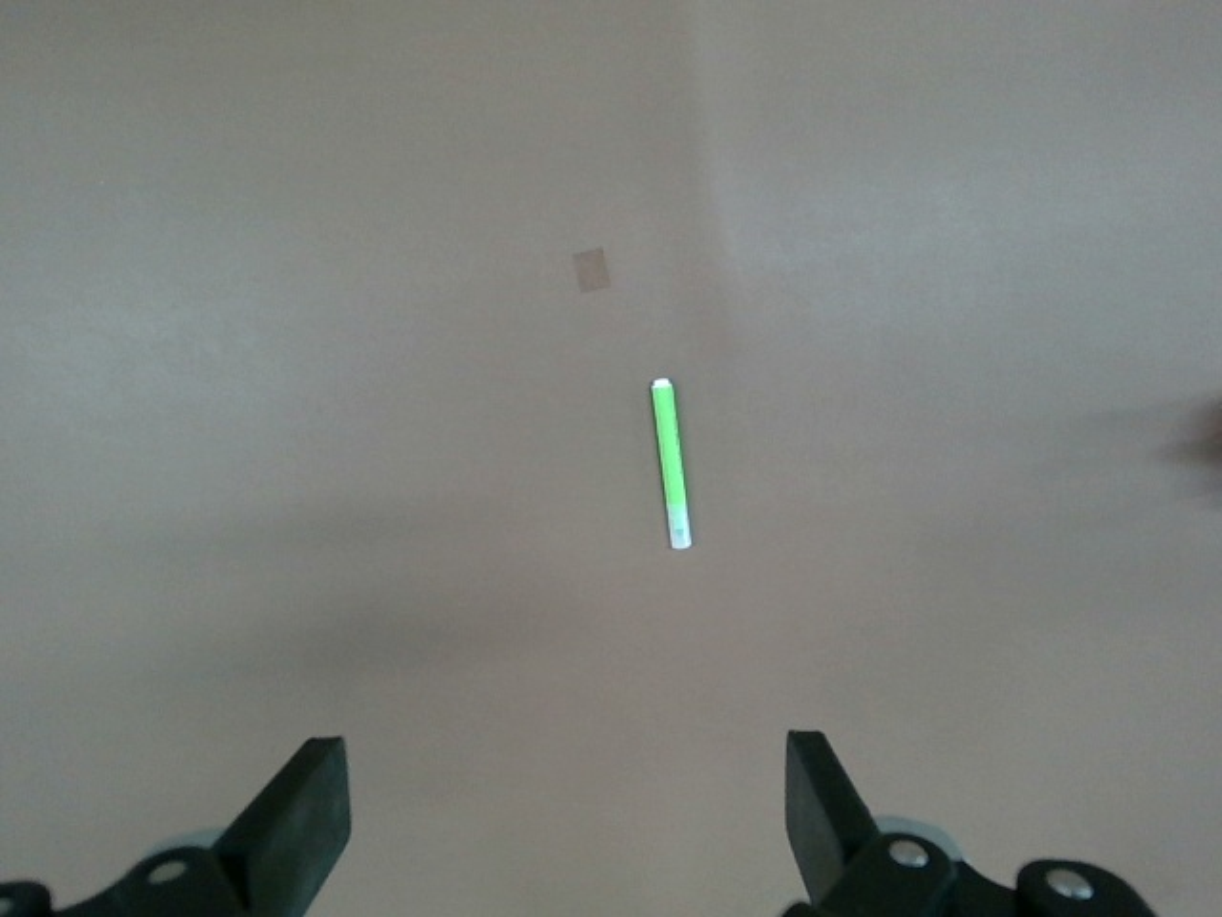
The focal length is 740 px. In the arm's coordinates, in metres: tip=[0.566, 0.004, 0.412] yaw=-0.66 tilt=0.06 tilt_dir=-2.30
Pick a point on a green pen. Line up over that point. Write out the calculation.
Green pen: at (663, 392)
Going straight down, the gripper lands at: (606, 468)
Offset right in the picture: about 0.045 m
Offset up in the picture: about 0.059 m
Picture right, in the arm's axes = (cos(yaw), sin(yaw)) = (cos(-0.66), sin(-0.66)) = (0.790, -0.613)
Picture up, in the arm's axes = (-sin(yaw), cos(yaw)) = (0.613, 0.790)
Move = offset right * picture right + offset up * picture up = 0.045 * (0.790, -0.613) + 0.059 * (0.613, 0.790) = (0.072, 0.019) m
New position = tip + move = (0.566, 0.004) + (0.072, 0.019) = (0.638, 0.023) m
Distance to move = sqrt(0.072^2 + 0.019^2) = 0.074 m
Lined up to begin with (within 0.02 m)? 0.074 >= 0.02, so no
